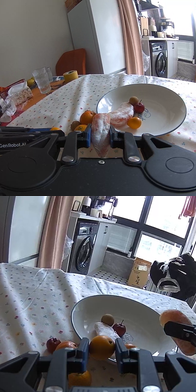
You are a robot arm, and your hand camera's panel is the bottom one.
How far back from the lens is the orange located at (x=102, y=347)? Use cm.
Roughly 14.0 cm.
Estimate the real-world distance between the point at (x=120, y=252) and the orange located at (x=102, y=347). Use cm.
Roughly 284.5 cm.
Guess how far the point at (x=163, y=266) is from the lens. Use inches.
Roughly 49.1 in.
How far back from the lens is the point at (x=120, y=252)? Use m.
Roughly 2.853 m.
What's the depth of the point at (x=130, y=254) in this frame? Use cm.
Roughly 274.4 cm.
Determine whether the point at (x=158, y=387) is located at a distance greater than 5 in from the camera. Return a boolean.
False
